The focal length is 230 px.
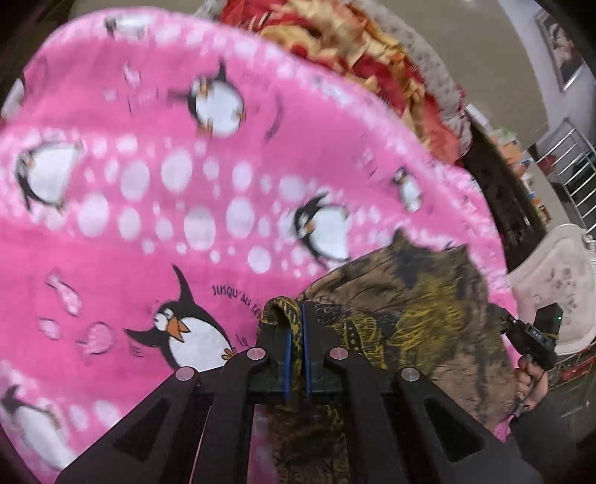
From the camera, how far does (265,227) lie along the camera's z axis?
0.132 m

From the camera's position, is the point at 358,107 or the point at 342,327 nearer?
the point at 342,327

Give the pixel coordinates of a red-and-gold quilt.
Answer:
[354,48]

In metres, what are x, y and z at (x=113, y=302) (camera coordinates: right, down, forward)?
(-0.079, 0.023, 0.072)

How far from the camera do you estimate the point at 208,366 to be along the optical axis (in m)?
0.087

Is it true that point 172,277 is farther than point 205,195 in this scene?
No

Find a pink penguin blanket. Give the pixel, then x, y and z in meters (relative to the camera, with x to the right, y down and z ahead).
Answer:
(149, 186), at (-0.076, -0.032, 0.097)

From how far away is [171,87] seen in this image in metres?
0.102

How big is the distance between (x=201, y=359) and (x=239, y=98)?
15.0 centimetres

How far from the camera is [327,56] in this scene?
0.263 meters

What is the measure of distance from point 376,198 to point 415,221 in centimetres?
6.0

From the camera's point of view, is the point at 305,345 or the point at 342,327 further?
the point at 342,327

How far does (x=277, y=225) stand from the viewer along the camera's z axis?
13.7 centimetres

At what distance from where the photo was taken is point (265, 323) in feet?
0.314

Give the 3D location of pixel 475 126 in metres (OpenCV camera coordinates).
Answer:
(1.085, -0.751, 0.932)

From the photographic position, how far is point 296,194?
0.481 feet

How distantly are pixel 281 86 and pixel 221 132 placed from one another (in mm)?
58

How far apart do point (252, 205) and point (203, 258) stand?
1.71 inches

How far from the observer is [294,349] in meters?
0.085
